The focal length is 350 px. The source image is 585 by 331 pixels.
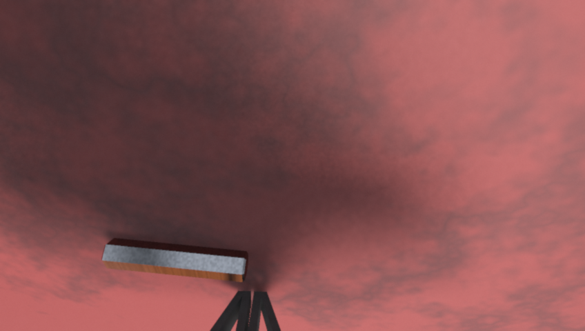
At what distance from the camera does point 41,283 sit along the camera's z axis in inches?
4.30

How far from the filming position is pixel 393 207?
71mm

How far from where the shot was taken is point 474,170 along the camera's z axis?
2.47 inches

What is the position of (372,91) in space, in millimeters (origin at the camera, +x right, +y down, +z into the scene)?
(12, -11, 53)

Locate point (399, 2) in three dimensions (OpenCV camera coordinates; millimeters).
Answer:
(14, -21, 44)

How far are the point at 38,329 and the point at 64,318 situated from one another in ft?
0.070

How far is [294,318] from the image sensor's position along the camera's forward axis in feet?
0.370

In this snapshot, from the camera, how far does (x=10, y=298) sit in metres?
0.119

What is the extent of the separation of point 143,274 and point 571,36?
0.354 feet

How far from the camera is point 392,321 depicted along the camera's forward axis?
108 mm

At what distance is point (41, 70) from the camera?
56 millimetres

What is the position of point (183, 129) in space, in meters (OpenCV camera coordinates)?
(-0.019, -0.006, 0.062)

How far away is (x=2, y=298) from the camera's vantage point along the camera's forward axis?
0.395ft

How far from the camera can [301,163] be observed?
65mm
